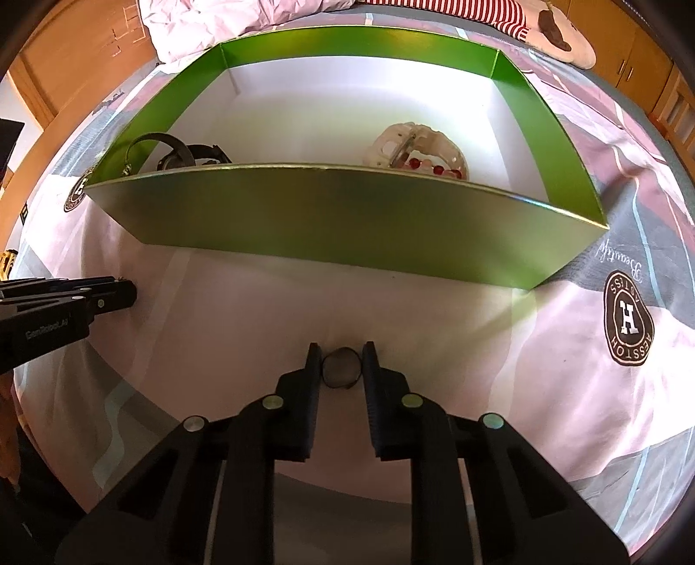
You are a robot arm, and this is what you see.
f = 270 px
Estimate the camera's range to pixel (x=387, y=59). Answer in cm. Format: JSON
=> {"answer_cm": 18.1}
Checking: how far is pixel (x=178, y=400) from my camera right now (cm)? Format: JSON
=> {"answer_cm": 12.0}
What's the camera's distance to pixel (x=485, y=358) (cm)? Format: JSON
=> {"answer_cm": 12.2}
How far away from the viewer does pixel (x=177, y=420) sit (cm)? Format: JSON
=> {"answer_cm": 11.5}
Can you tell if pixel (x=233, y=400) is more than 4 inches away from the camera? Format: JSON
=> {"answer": true}
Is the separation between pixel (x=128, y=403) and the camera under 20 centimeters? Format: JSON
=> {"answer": true}
